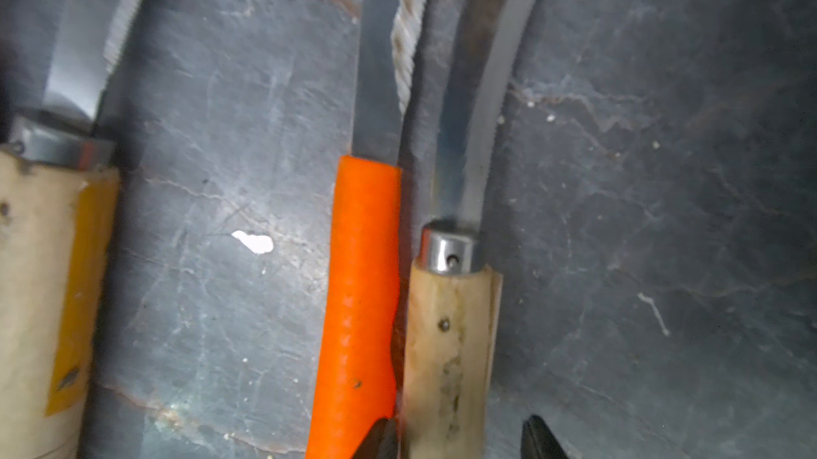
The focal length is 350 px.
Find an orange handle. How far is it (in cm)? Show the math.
Position in the image: (356, 378)
Endpoints: (321, 345), (390, 353)
Apparent size = √((390 − 321)² + (353 − 345)²) = 69 px
Actual size ≈ 1.8 cm
Distance from the camera = focal length × actual size / apparent size = 350 × 1.8 / 69 = 9.1 cm
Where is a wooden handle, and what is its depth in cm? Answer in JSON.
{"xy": [452, 318], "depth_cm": 8.0}
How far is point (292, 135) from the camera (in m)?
0.09
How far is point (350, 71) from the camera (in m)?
0.09
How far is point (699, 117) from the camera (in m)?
0.09
